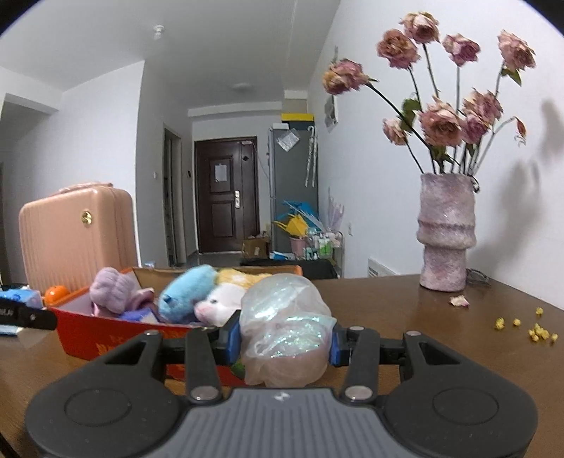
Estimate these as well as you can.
- What's the range from the camera to the spot at (118, 87)?
1. 13.8 feet
2. 3.5 feet
3. 6.9 feet
4. 1.8 feet
- 3.
- depth from camera for the spot at (78, 301)
1. 0.2 feet
2. 0.4 feet
3. 1.0 feet
4. 0.1 feet
- 3.
- How far would I have to move to get from the spot at (151, 108) to the spot at (124, 148) in a straight line?
1. 7.3 feet
2. 2.3 feet
3. 1.3 feet
4. 4.1 feet
- 2.
- Tell me how far into the scene the spot at (129, 186) sits, measured from the camera.
1. 4.3 feet
2. 7.8 feet
- 2.
- The spot at (175, 87) — depth?
1. 29.5 feet
2. 17.1 feet
3. 50.8 feet
4. 9.9 feet
- 4.
